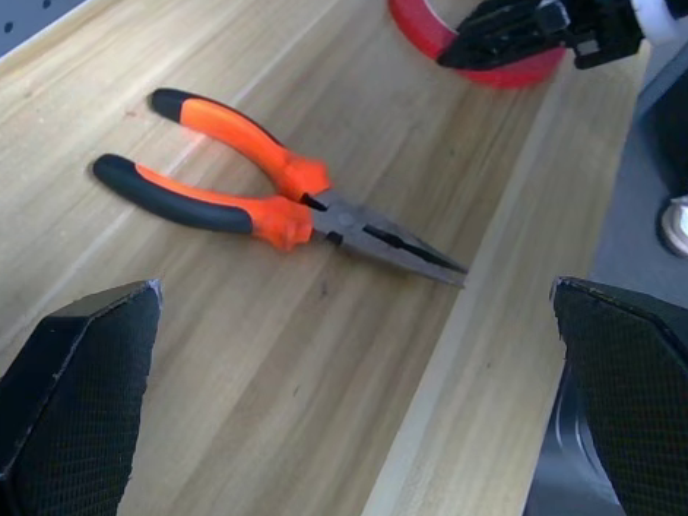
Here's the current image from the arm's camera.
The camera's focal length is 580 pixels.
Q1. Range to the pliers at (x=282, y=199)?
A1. ~23.6 centimetres

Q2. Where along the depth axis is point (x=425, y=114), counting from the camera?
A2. ~31.7 centimetres

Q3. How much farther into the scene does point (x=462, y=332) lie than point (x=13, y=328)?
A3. ~5.7 centimetres

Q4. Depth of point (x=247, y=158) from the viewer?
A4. ~26.3 centimetres

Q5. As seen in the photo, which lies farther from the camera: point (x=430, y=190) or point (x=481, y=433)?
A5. point (x=430, y=190)

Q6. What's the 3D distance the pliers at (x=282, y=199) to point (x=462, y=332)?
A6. ~9.6 centimetres

